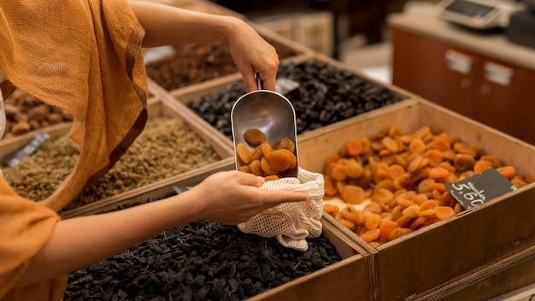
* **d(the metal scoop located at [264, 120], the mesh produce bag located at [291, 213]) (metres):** 0.21
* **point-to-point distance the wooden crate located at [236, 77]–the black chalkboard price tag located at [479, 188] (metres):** 0.87
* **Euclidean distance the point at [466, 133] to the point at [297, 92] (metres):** 0.42
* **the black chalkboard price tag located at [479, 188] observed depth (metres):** 1.74
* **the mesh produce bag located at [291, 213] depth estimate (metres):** 1.59
